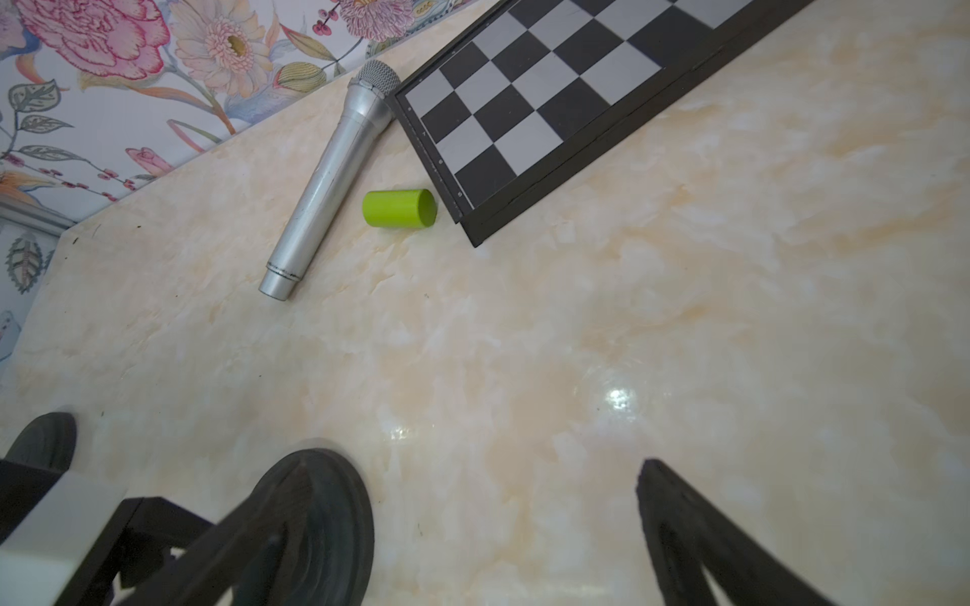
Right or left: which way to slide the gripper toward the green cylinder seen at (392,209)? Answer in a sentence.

Horizontally, the green cylinder seen at (392,209) is offset from the gripper to the left.

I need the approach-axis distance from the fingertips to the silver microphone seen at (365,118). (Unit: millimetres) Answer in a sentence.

The approach depth from the fingertips to the silver microphone seen at (365,118) is about 296 mm.

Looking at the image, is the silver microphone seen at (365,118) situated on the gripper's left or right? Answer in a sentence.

The side of the gripper that the silver microphone seen at (365,118) is on is the left.

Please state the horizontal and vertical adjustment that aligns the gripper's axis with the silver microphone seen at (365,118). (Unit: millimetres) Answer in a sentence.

Move the gripper 107 mm to the left and 80 mm up.

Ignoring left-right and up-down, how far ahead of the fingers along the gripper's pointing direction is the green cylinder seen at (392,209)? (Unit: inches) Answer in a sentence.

Only counting the approach direction, the green cylinder seen at (392,209) is forward of the fingertip plane by 8.5 in.

